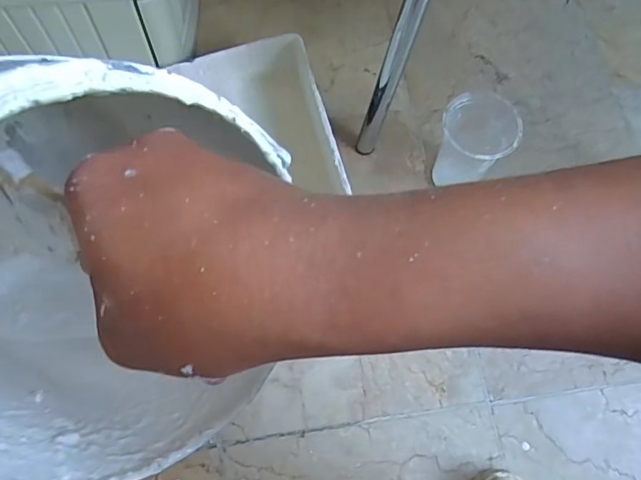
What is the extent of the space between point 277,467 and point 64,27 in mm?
542

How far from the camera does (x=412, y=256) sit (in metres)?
0.133

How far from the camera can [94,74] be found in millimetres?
175

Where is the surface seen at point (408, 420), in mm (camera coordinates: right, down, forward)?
(99, 202, 561)

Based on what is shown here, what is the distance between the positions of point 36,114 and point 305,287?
0.273 m

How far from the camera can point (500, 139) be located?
585mm

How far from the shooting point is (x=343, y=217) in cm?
14.5

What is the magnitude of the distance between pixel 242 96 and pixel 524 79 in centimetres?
40.2

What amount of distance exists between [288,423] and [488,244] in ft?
1.562

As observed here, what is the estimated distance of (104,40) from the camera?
58.3cm

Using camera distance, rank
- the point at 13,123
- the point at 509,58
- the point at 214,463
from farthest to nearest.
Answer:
the point at 509,58 → the point at 214,463 → the point at 13,123

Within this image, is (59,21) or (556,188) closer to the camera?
(556,188)

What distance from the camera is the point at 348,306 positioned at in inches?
5.34

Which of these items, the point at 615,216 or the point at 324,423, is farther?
the point at 324,423

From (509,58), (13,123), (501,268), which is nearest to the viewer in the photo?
(501,268)

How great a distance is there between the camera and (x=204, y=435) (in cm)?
25.1

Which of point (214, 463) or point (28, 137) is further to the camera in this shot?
point (214, 463)

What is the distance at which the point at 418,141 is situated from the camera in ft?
2.251

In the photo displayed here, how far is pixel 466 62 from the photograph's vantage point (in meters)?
0.731

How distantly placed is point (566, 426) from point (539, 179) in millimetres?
517

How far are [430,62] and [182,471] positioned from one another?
2.039ft

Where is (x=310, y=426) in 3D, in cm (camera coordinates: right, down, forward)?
(-1.1, 20.6, 55.4)

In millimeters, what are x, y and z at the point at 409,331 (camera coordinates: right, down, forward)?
(24, 25, 134)
